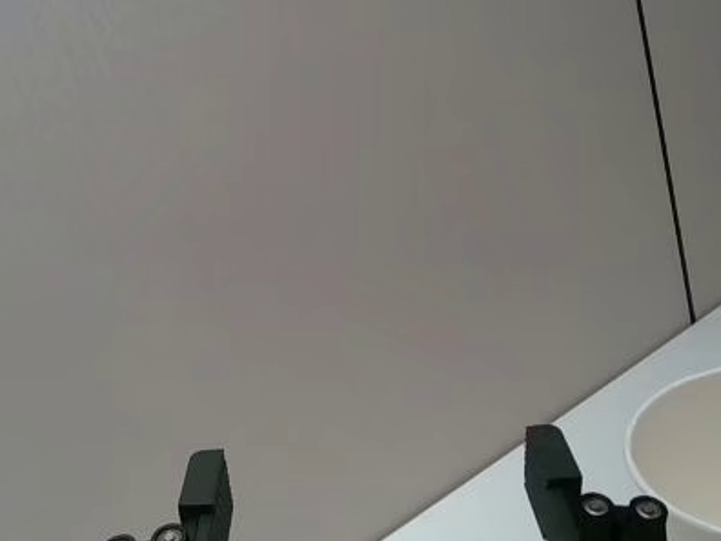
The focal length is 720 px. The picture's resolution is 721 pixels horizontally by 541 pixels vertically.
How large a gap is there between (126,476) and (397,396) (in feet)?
0.480

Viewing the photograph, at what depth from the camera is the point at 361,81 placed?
34.9 cm

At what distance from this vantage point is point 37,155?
28.3 centimetres

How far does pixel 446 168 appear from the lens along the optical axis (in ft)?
1.264

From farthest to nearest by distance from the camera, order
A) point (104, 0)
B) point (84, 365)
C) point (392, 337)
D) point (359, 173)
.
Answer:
point (392, 337) → point (359, 173) → point (84, 365) → point (104, 0)

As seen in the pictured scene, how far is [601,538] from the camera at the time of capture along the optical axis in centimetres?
15.7

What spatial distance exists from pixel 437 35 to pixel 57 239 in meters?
0.211

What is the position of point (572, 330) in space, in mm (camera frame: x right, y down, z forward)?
(134, 38, 459)

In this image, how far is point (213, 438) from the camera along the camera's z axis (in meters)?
0.347

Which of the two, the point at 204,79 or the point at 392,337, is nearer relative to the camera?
the point at 204,79

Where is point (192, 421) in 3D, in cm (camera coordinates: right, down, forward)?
(-7.9, 7.0, 33.9)

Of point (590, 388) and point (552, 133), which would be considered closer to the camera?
point (552, 133)

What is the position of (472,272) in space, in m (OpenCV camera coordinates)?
(0.063, 0.001, 0.408)

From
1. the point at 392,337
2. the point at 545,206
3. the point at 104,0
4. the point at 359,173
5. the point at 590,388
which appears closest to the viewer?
the point at 104,0

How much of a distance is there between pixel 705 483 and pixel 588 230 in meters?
0.205

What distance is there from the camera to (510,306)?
428 millimetres

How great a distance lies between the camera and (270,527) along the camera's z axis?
372 millimetres

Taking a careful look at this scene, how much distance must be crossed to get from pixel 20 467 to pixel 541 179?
12.10 inches

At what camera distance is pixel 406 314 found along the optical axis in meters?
0.391

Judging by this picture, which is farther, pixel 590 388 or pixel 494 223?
pixel 590 388

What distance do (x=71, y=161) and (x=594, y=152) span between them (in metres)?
0.302

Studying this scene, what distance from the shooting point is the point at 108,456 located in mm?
322
